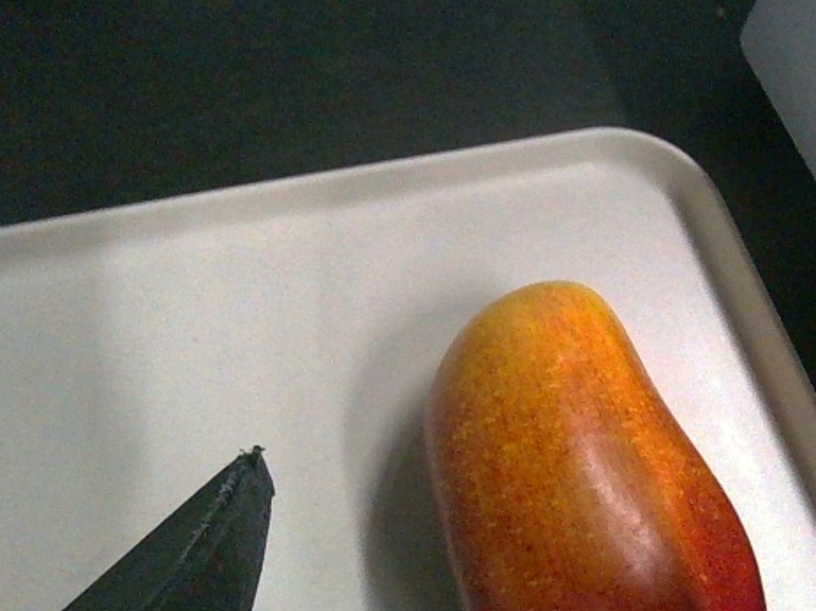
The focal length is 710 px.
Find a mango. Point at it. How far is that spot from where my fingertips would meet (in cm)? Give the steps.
Where the fingertips would meet: at (559, 481), depth ≈ 10.0 cm
Mango: at (594, 520), depth ≈ 12.4 cm
Ahead = object depth - fingertip depth = 12.4 - 10.0 = 2.4 cm
Right of the fingertips ≈ 0.8 cm
Down from the fingertips ≈ 1.2 cm
Straight-line distance = √(ahead² + right² + down²) = √(2.4² + 0.8² + 1.2²) = 2.8 cm
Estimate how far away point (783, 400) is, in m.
0.202
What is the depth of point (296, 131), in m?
0.236
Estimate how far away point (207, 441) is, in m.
0.189
